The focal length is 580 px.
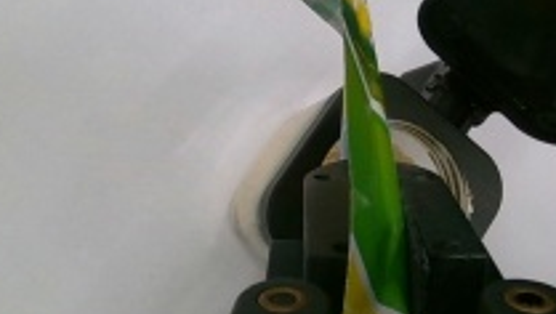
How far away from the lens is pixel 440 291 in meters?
0.083

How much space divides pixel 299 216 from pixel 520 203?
0.167m

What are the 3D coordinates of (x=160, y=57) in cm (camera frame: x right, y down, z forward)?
(-5.1, -4.4, 26.3)

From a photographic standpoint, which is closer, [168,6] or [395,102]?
[395,102]

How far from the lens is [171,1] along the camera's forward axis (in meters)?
0.266

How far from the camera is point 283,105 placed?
27.6cm

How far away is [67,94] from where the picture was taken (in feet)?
0.829

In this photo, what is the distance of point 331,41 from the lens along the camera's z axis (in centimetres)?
28.3

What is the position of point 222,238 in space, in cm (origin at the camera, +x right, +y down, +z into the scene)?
(-2.5, 3.7, 26.4)

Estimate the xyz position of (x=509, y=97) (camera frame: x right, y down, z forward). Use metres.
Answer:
(0.078, -0.020, 0.192)

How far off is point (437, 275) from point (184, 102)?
19.7 cm

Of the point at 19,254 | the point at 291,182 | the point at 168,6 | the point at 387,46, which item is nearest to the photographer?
the point at 291,182

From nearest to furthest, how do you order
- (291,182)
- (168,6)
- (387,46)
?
(291,182) → (168,6) → (387,46)

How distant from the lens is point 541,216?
305 mm

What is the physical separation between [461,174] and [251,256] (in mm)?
108

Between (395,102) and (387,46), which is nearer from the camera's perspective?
(395,102)

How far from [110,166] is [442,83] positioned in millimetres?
143

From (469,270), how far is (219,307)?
7.62 inches

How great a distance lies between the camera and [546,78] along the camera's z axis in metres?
0.175

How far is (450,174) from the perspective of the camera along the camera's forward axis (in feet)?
0.679

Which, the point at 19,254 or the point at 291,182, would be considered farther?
the point at 19,254

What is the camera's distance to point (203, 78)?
267 millimetres

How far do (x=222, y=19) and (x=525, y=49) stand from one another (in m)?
0.144
